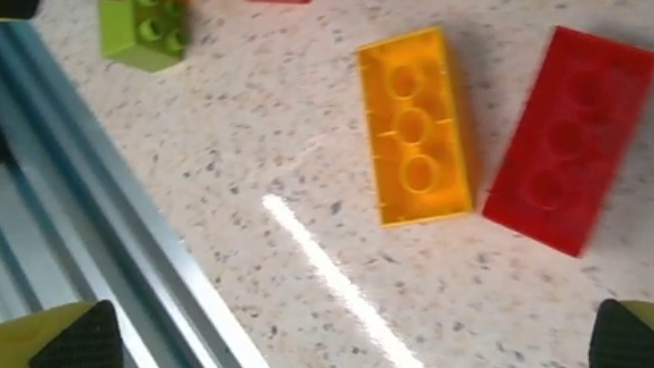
Sideways direction to move the gripper toward the red lego at pixel (586, 103)?

Right

Does the gripper overshoot the red lego at pixel (586, 103) with its fingertips when it advances 9 inches in its pointing direction?

Yes

